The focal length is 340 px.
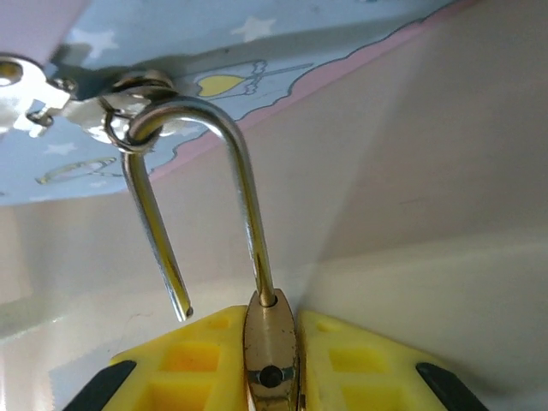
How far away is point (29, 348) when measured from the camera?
27.1cm

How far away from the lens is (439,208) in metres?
0.07

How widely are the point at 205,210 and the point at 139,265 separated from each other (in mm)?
54

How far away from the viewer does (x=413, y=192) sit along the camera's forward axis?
0.07 m

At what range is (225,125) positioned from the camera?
61 millimetres

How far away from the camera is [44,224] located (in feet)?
0.70

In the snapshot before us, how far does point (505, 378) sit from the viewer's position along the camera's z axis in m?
0.07

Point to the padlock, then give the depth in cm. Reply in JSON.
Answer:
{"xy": [271, 349], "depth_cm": 7.6}

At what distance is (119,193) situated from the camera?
15.0cm

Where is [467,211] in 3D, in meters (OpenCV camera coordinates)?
(0.040, 0.002, 0.069)

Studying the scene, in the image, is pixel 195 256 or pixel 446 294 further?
pixel 195 256

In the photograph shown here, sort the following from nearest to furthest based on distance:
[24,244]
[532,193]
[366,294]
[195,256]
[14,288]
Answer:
[532,193] < [366,294] < [195,256] < [24,244] < [14,288]

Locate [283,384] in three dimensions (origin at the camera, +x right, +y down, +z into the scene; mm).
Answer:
(3, 39, 72)

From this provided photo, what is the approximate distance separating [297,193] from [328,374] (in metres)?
0.05

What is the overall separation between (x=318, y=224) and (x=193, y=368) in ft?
0.15

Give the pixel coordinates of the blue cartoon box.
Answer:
(257,47)

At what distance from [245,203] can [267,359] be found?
0.04m

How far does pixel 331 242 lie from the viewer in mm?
89

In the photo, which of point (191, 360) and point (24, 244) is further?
point (24, 244)
